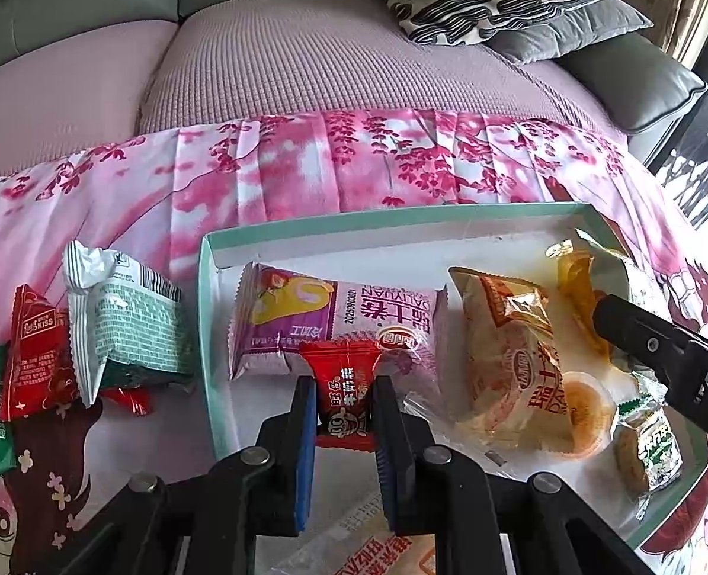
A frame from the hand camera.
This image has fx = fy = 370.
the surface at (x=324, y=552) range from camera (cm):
9.7
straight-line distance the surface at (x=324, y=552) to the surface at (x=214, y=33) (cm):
60.8
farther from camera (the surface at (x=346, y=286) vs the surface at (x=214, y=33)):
surface at (x=214, y=33)
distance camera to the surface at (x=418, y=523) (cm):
6.4
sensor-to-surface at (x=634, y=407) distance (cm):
17.1
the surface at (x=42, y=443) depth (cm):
12.8
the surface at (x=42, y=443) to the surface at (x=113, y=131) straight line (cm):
33.9
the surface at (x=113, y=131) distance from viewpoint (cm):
31.7
